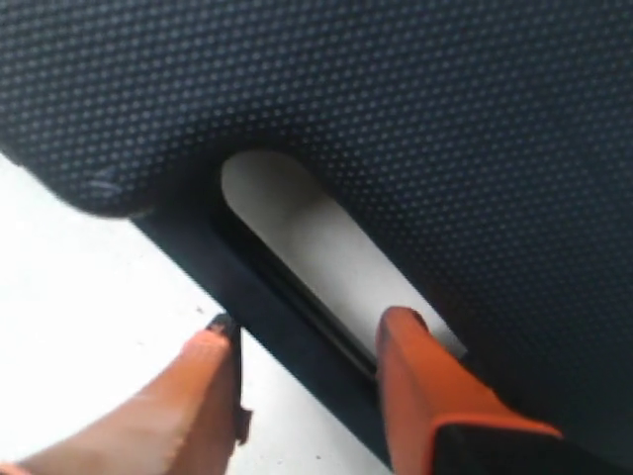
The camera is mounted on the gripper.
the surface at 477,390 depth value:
8.2 cm
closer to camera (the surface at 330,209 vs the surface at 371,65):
the surface at 371,65
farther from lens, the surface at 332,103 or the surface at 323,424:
the surface at 323,424
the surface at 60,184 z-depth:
8.5 cm
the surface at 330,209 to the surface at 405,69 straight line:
6.6 cm
